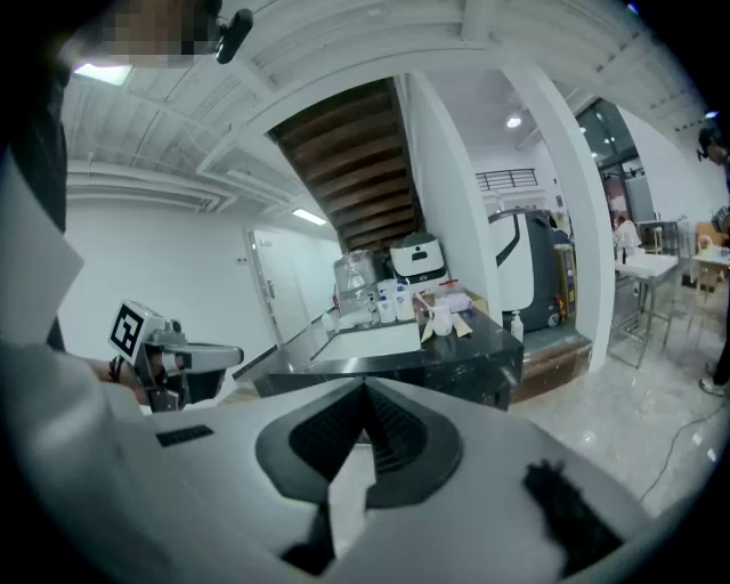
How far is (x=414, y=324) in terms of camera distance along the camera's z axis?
79.5 cm

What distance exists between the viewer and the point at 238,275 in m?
2.170

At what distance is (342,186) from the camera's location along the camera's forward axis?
6.452ft

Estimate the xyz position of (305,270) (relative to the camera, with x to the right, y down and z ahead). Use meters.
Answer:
(-1.361, -0.440, 3.692)

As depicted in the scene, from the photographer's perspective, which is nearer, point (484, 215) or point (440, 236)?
point (484, 215)

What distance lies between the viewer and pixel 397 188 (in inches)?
80.72

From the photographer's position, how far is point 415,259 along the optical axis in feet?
5.597

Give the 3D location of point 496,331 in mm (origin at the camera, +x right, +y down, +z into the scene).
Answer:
(423, 132, 475)

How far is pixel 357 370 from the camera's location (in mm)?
503

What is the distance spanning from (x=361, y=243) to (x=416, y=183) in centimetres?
132.2

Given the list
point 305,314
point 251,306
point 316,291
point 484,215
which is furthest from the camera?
point 316,291

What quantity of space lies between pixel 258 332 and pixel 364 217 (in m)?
2.340

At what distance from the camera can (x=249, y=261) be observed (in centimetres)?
239.3

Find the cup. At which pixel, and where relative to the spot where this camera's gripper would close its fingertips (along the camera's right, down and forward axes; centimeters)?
(439, 322), offset (25.4, 5.4, 44.5)

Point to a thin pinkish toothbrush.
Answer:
(423, 301)

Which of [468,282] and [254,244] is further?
[254,244]

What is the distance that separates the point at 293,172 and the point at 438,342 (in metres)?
2.516

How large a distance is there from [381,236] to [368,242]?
23.2 cm

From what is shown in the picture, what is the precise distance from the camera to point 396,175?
194.5cm
